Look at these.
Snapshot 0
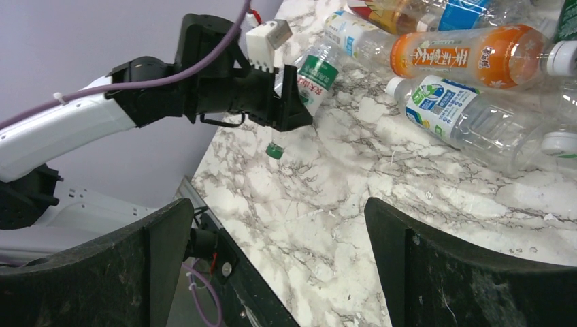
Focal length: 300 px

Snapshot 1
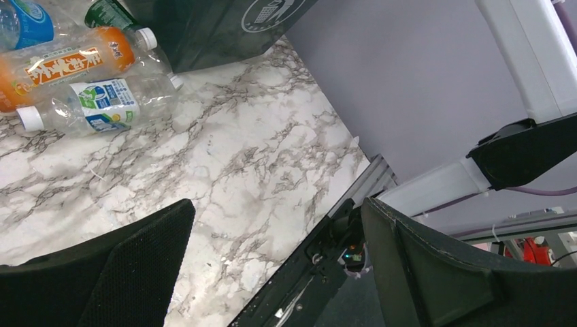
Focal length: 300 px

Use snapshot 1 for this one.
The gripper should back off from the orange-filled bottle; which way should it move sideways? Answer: Right.
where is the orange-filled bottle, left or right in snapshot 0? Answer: Right.
